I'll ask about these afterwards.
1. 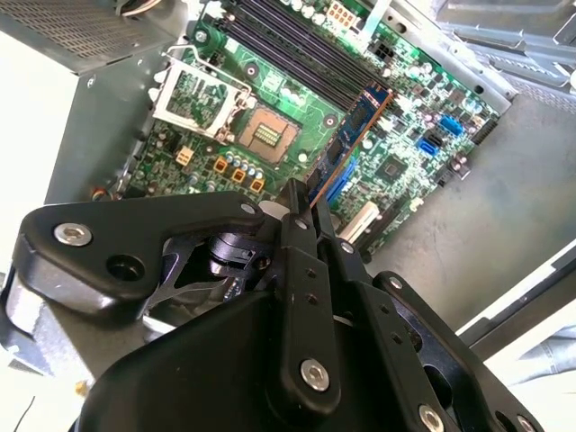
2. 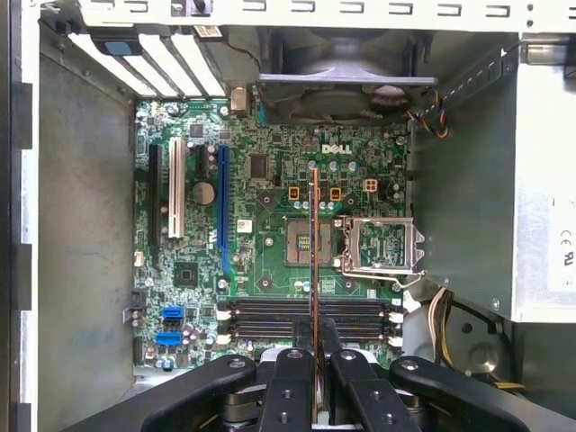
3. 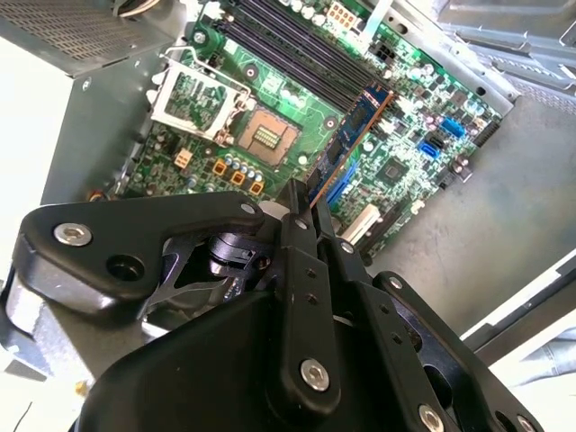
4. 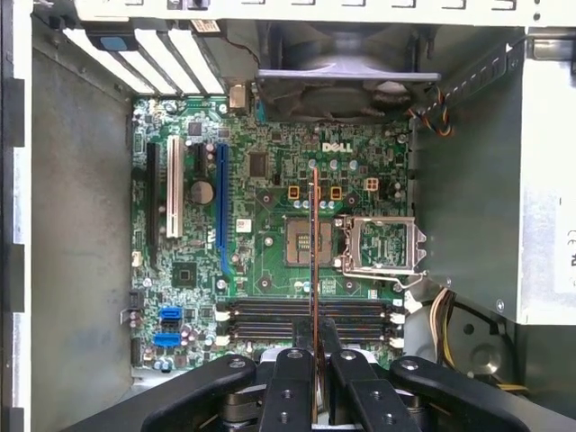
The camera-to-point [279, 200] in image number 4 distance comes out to 315 millimeters.
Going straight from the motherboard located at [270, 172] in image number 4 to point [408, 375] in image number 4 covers 233 millimeters.
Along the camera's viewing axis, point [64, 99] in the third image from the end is 225 millimeters out.
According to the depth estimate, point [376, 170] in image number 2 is 318 millimeters from the camera.
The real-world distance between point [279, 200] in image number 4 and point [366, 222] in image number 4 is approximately 79 millimeters.
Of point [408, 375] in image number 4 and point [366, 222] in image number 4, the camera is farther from point [366, 222] in image number 4.
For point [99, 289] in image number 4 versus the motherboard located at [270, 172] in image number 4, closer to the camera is point [99, 289] in image number 4.
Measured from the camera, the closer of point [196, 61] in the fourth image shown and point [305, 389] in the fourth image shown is point [305, 389] in the fourth image shown.
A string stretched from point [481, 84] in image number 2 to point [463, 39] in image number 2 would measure 46 millimeters.
